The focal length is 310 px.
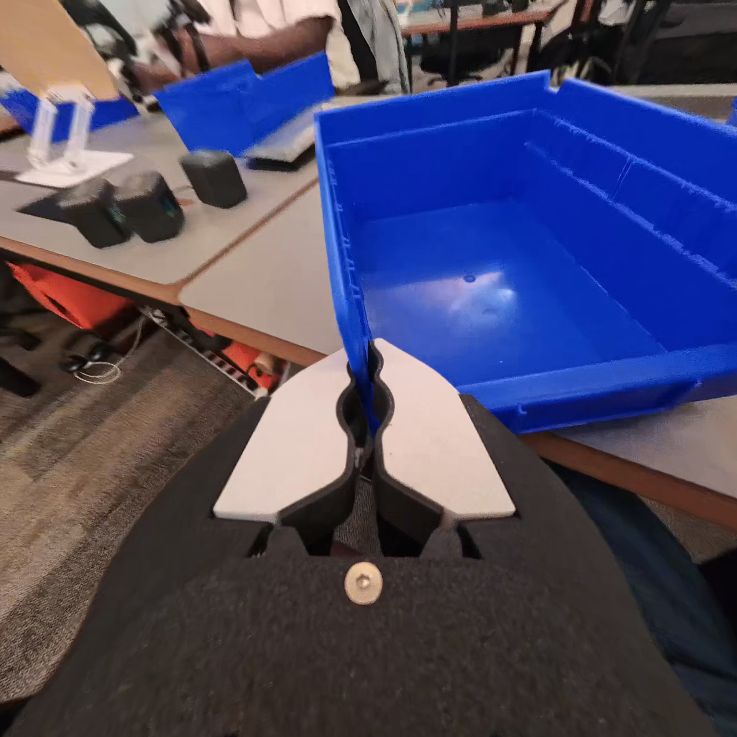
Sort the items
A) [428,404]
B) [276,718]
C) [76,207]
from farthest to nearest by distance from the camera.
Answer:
[76,207]
[428,404]
[276,718]

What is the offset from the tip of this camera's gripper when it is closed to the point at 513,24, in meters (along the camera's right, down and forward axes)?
(0.806, -1.906, 1.578)

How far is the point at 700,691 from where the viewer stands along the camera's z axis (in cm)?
19.3

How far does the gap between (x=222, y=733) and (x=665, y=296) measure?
27.1 cm

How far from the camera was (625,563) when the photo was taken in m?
0.228

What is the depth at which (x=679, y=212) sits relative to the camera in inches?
7.11

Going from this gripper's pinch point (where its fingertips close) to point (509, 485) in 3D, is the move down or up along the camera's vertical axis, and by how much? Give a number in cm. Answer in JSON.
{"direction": "down", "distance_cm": 3.5}

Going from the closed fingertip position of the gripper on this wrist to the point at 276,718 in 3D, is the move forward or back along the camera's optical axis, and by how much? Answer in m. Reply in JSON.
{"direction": "back", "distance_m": 0.106}

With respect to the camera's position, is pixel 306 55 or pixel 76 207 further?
pixel 306 55

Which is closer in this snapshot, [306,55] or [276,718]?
[276,718]

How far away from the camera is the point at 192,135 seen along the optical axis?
0.595 m

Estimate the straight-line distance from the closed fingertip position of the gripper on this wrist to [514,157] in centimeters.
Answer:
29.8

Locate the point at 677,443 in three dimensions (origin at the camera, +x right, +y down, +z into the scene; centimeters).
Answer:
(16.9, 4.1, 16.9)

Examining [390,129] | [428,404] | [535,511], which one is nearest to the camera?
[535,511]

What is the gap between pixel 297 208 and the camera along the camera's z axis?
405 mm

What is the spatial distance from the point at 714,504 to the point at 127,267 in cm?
55.1

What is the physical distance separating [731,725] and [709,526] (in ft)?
2.739

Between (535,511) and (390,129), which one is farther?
(390,129)

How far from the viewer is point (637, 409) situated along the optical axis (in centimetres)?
14.7

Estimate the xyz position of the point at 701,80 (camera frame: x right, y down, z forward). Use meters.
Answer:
(1.339, -1.161, 1.245)

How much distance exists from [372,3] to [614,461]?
1.427 meters

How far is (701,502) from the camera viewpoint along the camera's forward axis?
0.161 m

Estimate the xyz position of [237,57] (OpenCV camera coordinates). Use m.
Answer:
(-0.336, -0.795, 0.790)

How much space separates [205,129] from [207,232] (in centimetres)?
32.3

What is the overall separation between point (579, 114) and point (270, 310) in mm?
294

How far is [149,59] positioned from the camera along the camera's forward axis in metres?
0.757

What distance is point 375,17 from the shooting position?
0.976 meters
